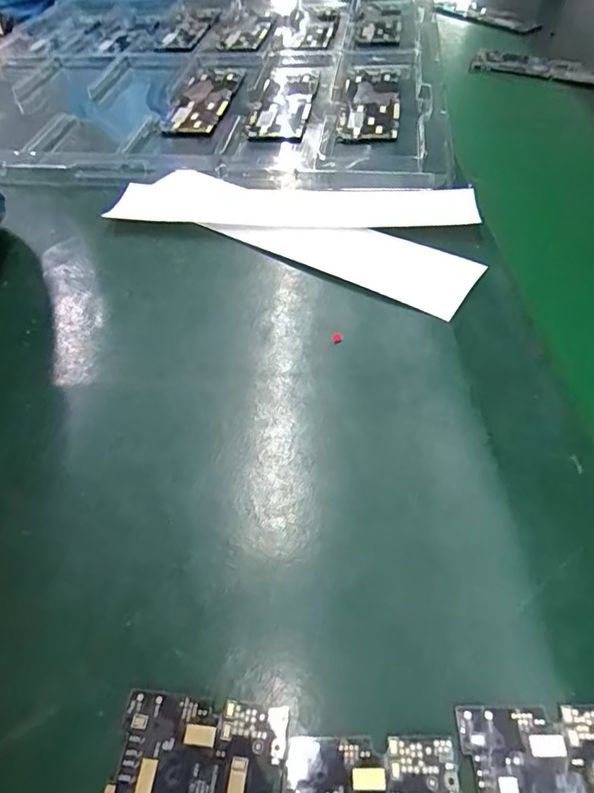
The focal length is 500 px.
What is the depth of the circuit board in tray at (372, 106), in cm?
40.7
